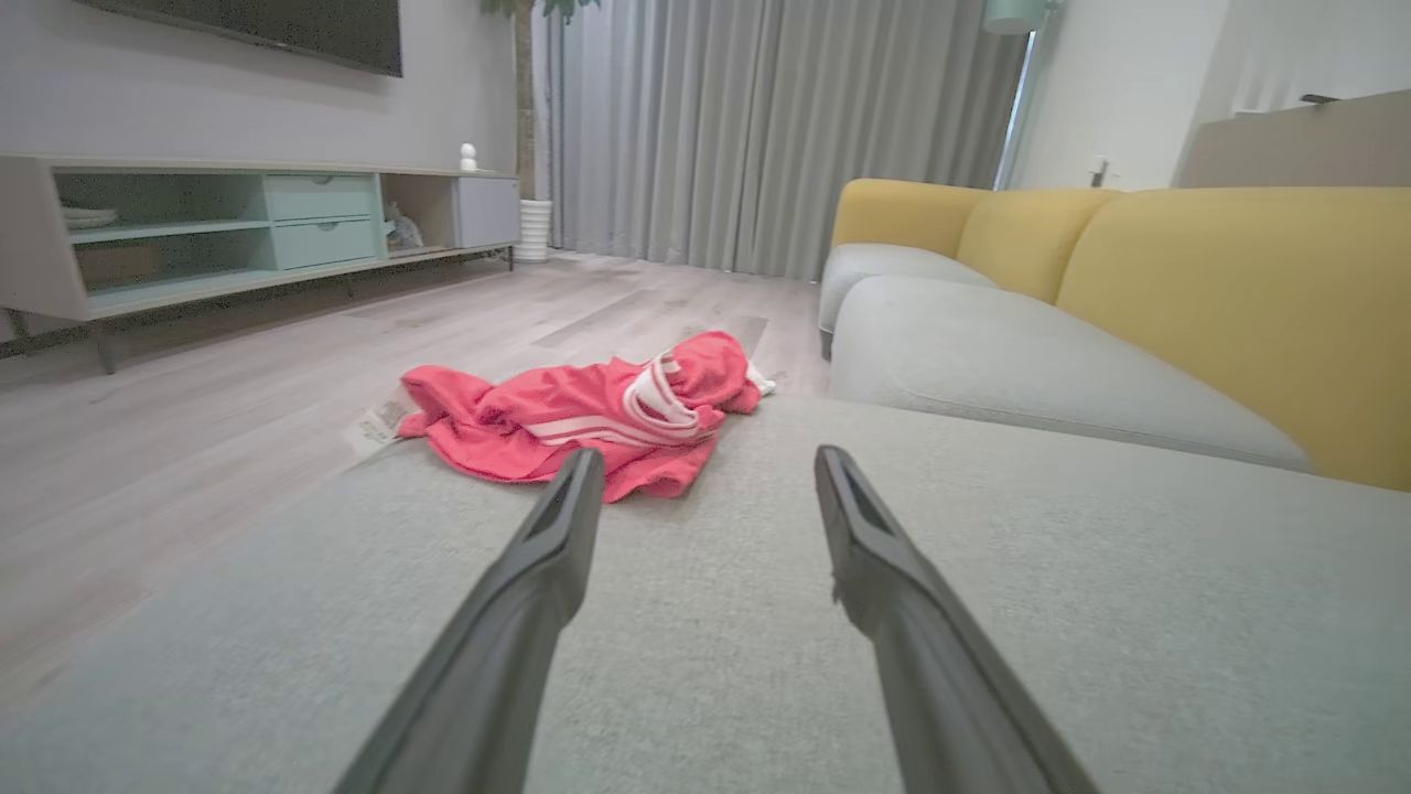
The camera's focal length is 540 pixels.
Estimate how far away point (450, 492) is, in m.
0.324
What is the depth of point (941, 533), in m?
0.311
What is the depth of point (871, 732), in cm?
20.4
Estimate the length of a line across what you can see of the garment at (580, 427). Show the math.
Physical size ≈ 25.1 cm
Edge pixels: (429, 445), (757, 406)
Size in pixels = √((757 - 429)² + (445 - 406)²) = 330 px
